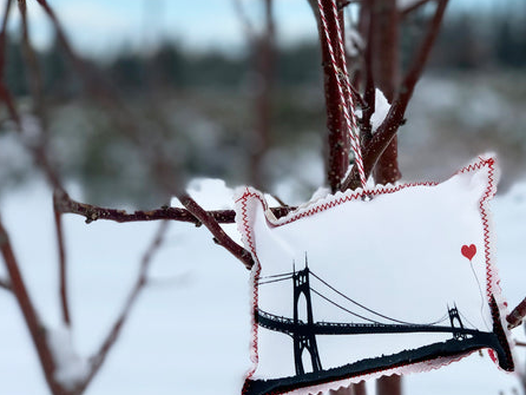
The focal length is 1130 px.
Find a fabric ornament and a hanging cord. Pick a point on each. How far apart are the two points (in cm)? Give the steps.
Fabric ornament: pixel (372, 284), depth ≈ 44.5 cm
Hanging cord: pixel (339, 50), depth ≈ 46.7 cm
Gap in the image plane ≈ 9.4 cm
Depth gap = 46.7 - 44.5 = 2.2 cm
Straight-line distance = √(gap in the image plane² + depth gap²) = √(9.4² + 2.2²) = 9.7 cm
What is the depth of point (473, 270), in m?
0.448
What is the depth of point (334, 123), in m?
0.526
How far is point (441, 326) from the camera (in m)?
0.445
